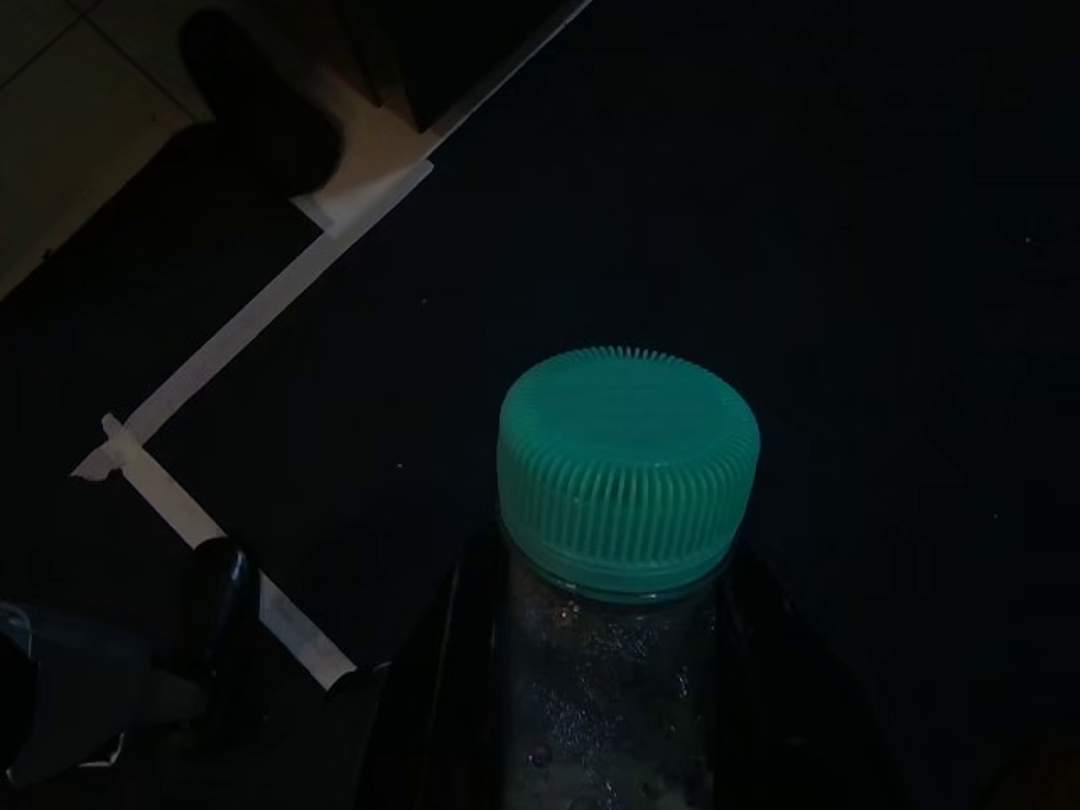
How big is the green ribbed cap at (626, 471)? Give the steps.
Actual size ≈ 2.6 cm
Endpoints: (498, 450), (748, 492)
Apparent size = √((748 − 498)² + (492 − 450)²) = 254 px
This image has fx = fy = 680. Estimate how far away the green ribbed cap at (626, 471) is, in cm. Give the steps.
Distance = focal length × actual size / apparent size = 680 × 2.6 / 254 = 7.0 cm
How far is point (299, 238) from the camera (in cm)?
68.3
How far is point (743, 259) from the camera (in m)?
0.664
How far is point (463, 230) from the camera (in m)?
0.676
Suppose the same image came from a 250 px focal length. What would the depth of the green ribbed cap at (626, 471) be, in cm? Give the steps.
Distance = focal length × actual size / apparent size = 250 × 2.6 / 254 = 2.6 cm
